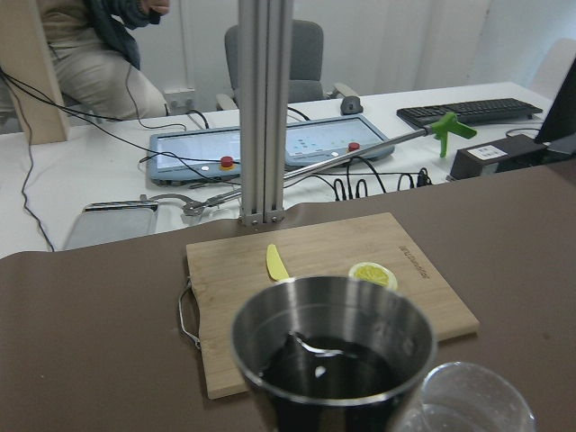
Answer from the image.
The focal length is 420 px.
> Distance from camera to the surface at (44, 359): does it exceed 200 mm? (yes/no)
yes
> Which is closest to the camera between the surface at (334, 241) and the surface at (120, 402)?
the surface at (120, 402)
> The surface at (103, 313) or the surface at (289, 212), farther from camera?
the surface at (289, 212)
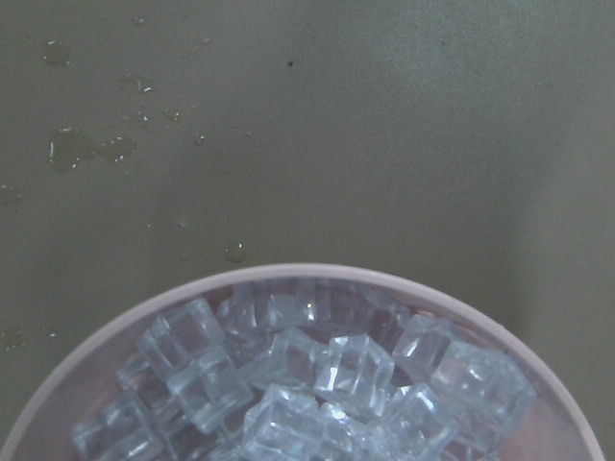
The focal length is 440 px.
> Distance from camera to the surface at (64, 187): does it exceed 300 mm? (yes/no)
no
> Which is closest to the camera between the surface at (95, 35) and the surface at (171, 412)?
the surface at (171, 412)
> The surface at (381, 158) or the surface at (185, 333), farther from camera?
the surface at (381, 158)
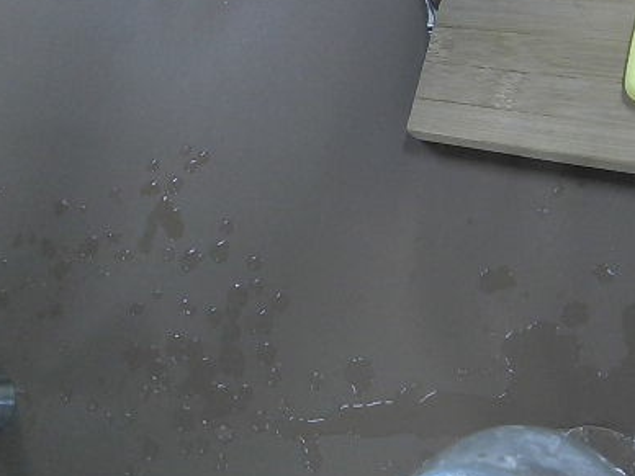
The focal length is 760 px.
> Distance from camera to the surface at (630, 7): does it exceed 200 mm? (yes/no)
yes
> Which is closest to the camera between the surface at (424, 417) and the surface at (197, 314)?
the surface at (424, 417)
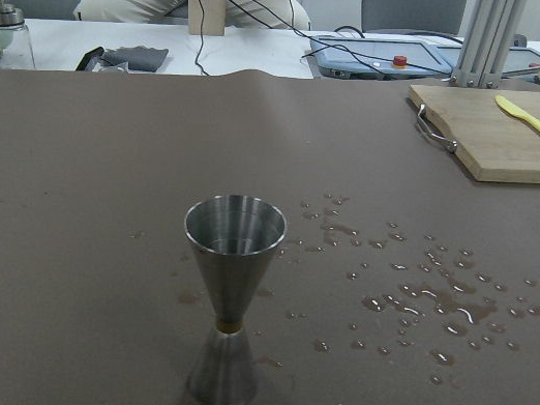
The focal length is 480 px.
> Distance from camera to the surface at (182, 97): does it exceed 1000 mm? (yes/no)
no
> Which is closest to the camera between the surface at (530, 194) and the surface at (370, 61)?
the surface at (530, 194)
